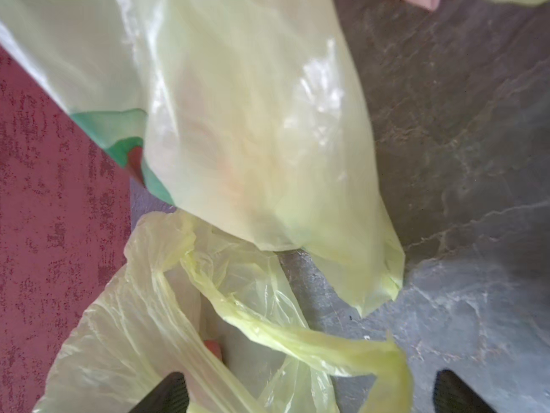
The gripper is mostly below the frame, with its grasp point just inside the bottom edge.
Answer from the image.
What tool-frame translation puts the tip on the bag at pixel (203, 71)? Answer in a sentence.
Answer: In the tool frame, the bag at pixel (203, 71) is offset from the fingertips by 24 mm to the left, 88 mm up and 10 mm forward.
